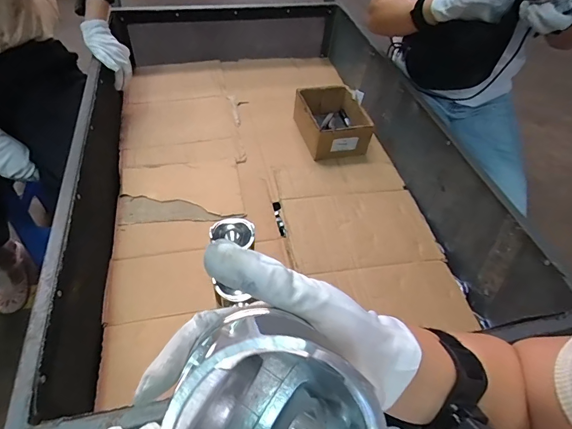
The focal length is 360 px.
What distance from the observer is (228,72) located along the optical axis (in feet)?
3.913

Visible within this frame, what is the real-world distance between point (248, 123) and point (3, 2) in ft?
1.996

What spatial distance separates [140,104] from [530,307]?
1065mm

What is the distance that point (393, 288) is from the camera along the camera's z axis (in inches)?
29.28

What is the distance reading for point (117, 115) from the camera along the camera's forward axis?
98.7 centimetres

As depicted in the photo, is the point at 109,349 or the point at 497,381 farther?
the point at 109,349

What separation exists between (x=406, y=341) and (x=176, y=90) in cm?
112.2

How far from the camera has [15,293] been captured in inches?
45.19

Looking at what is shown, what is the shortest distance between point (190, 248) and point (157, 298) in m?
0.118

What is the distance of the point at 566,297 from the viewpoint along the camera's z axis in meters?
0.554

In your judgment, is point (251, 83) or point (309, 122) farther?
point (251, 83)

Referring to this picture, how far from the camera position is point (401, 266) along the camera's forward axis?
0.776 metres

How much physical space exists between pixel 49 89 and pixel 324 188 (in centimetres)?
69.6

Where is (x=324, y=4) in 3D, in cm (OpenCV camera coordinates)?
(13.2, -73.3, 125.3)

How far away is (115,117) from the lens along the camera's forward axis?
96.4cm

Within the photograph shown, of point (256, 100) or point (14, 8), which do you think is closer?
point (14, 8)

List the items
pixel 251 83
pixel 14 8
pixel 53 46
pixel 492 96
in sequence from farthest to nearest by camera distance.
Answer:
pixel 251 83 > pixel 492 96 > pixel 53 46 > pixel 14 8

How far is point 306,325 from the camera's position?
0.655ft

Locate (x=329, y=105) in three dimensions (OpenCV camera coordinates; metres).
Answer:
(0.129, -0.326, 1.080)

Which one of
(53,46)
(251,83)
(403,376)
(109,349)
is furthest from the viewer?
(251,83)

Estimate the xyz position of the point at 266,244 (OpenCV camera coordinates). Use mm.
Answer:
(-42, 63, 782)

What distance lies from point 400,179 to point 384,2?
0.431 meters

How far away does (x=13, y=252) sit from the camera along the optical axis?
117.9 centimetres
